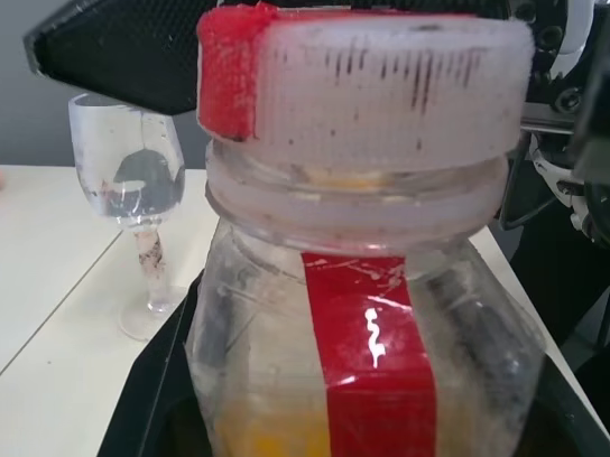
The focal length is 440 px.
extra depth of point [72, 316] over point [162, 50] (centimeters)	25.5
larger camera distance point [151, 103] or point [492, 179]	point [151, 103]
more distant of point [82, 10] / point [90, 154]	point [90, 154]
point [82, 10] / point [162, 50] distance (centimeters)	1.5
